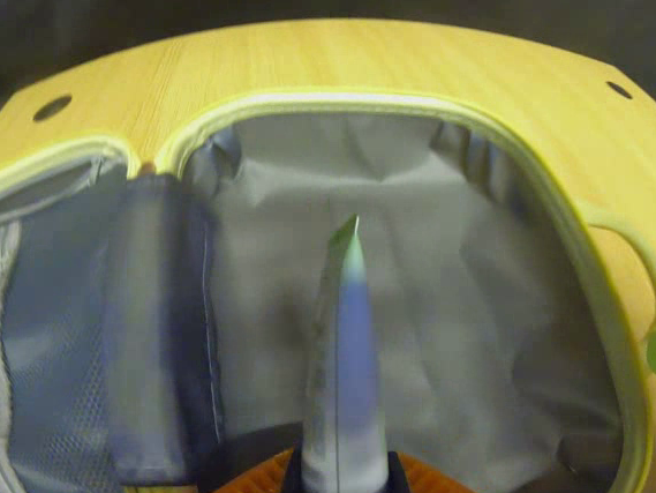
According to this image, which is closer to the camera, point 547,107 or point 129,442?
point 129,442

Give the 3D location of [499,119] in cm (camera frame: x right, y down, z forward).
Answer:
(11.1, -10.1, 21.3)

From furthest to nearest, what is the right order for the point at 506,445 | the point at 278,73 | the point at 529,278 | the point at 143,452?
the point at 278,73 > the point at 529,278 > the point at 506,445 > the point at 143,452

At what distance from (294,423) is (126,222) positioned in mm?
146

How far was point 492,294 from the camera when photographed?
0.687 ft

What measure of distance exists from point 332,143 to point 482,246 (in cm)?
12.8

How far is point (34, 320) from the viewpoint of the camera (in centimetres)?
15.7

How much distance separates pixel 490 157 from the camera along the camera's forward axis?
227mm

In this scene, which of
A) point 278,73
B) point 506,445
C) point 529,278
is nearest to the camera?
point 506,445

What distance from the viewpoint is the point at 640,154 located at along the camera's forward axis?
335 mm

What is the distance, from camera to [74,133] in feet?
0.97

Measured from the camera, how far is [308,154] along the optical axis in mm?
249

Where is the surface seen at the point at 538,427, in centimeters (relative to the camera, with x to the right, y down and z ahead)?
(12.5, 11.7, 16.3)

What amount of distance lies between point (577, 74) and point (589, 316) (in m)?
0.51

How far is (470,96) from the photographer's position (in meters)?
0.34

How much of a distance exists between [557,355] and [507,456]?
74 mm

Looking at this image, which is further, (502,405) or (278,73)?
(278,73)

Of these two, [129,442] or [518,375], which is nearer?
[129,442]

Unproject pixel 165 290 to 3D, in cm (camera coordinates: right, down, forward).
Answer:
(-7.0, 1.9, 14.5)

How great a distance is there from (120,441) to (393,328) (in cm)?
15.7

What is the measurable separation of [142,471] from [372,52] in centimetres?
46.9

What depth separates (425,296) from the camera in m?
0.21

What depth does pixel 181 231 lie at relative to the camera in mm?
171
